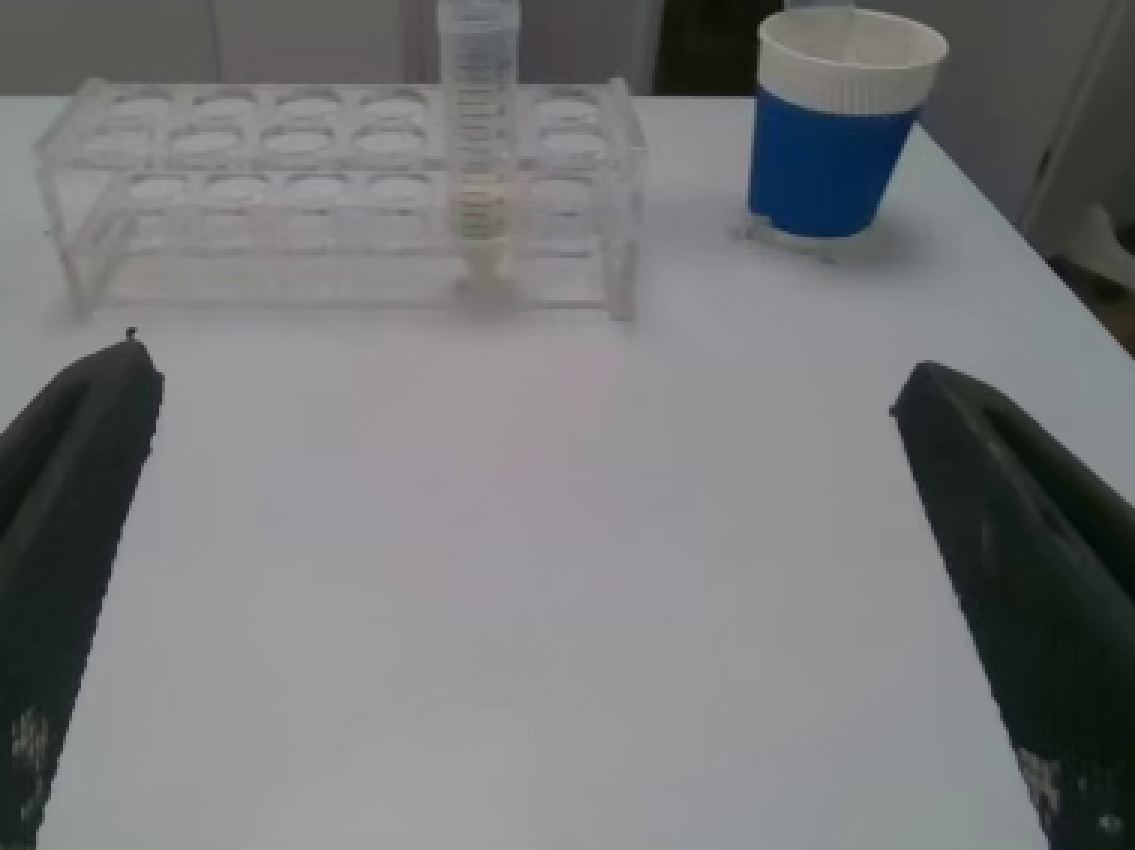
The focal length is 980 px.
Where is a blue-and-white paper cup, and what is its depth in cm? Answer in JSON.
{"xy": [845, 136], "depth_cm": 41.4}
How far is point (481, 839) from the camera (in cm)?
24.0
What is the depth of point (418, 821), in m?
0.244
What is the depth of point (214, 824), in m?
0.244
